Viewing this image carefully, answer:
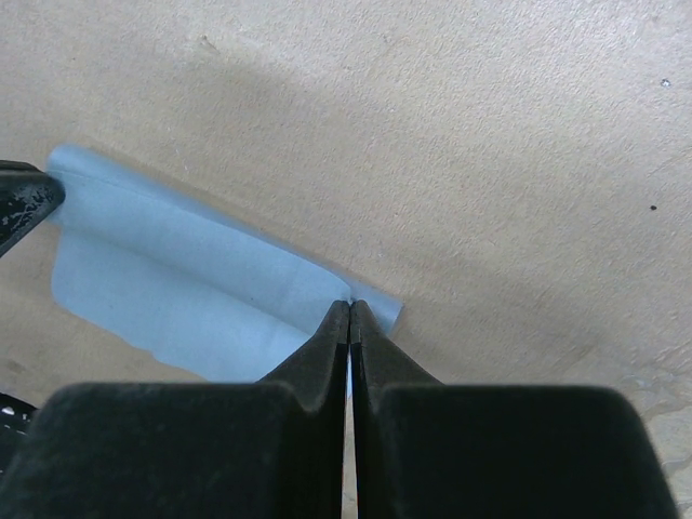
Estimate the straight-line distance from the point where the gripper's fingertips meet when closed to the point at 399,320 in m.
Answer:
0.03

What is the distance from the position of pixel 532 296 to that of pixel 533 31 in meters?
0.09

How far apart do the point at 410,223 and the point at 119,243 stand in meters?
0.12

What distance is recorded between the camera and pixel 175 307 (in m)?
0.18

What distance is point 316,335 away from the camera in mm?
108

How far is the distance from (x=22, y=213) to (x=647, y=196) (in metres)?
0.21

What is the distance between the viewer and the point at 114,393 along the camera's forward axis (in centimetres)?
3.4

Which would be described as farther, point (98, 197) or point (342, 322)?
point (98, 197)

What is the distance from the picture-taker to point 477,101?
141 millimetres

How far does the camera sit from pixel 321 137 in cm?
15.1

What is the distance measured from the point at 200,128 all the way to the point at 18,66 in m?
0.07

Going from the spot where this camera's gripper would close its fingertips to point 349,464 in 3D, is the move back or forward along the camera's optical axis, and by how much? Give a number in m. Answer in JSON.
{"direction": "back", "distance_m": 0.060}

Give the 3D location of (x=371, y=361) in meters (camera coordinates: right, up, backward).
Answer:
(0.004, -0.021, -0.091)

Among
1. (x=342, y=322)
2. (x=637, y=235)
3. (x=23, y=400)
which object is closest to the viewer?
(x=342, y=322)

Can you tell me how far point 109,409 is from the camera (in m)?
0.03

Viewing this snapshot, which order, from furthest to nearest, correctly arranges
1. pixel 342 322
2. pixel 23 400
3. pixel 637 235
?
pixel 23 400 → pixel 637 235 → pixel 342 322

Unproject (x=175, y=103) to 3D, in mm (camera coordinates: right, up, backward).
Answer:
(-65, 59, -155)

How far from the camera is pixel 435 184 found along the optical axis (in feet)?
0.49

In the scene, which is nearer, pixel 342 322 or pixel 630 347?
pixel 342 322

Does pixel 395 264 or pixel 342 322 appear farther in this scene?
pixel 395 264

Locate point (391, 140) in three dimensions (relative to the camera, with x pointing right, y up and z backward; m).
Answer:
(0.014, 0.044, -0.148)

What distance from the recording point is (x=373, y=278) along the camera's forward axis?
16.3 cm

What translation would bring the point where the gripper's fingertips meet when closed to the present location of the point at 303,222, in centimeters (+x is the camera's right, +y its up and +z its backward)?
(-1.8, 3.2, -1.1)

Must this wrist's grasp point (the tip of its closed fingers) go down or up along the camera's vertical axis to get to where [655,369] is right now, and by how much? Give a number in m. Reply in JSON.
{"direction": "down", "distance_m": 0.023}

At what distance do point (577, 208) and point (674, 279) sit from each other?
44 millimetres

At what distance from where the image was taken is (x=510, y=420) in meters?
0.03

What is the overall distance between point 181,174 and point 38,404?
141 mm
